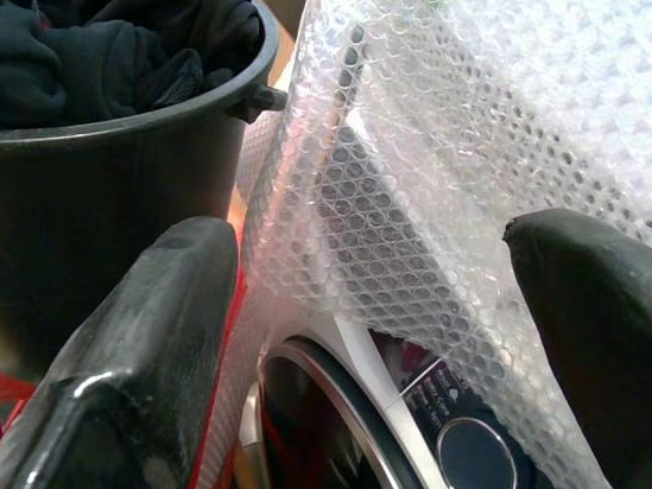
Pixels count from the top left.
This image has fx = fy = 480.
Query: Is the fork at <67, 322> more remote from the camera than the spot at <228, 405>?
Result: No fork in view, so I can't say.
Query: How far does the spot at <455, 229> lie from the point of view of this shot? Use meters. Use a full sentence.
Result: The distance from the camera to the spot at <455, 229> is 0.211 m.
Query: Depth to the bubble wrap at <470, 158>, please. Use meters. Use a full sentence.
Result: In this image, the depth of the bubble wrap at <470, 158> is roughly 0.192 m.
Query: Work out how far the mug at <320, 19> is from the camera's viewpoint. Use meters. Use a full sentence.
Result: This photo doesn't show any mug.
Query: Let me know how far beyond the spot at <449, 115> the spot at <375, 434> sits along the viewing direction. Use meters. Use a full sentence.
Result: The distance from the camera to the spot at <375, 434> exceeds that to the spot at <449, 115> by 0.159 m.
